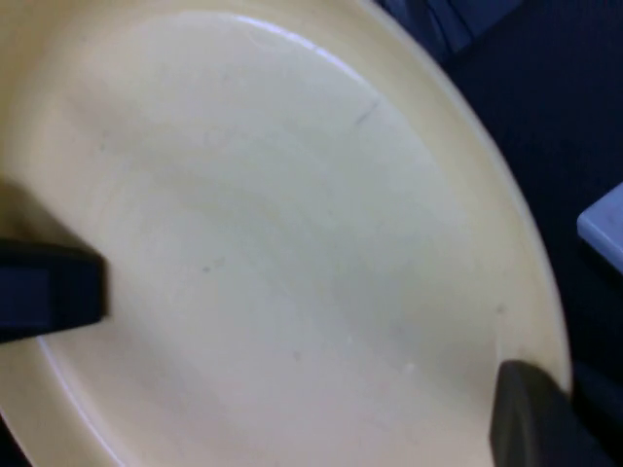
<question>Estimate the camera's range to the plate at x=291, y=243. Tell me briefly.</question>
<answer>Roughly 151 millimeters.</answer>
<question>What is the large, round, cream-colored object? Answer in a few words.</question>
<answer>a plate or shallow dish</answer>
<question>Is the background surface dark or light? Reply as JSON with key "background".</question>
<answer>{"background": "dark"}</answer>
<question>Pixel x=53, y=217 and pixel x=260, y=129: which one is nearer to the camera? Tell me briefly.</question>
<answer>The closer one is pixel x=260, y=129.</answer>
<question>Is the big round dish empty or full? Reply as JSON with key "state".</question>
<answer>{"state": "empty"}</answer>
